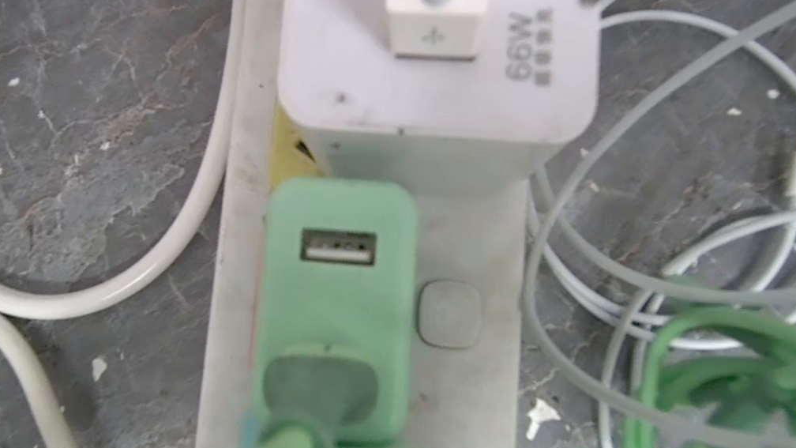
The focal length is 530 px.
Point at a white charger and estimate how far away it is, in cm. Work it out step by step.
Position in the image: (452, 128)
Edge pixels: (280, 69), (597, 77)
Size in pixels = √((597 − 280)² + (77 − 69)²) = 317 px
Real size ≈ 5.0 cm
Distance = focal length × real size / size in pixels = 530 × 5.0 / 317 = 8.4 cm
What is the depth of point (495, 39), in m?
0.08
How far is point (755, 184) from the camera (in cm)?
16.1
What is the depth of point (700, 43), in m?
0.17
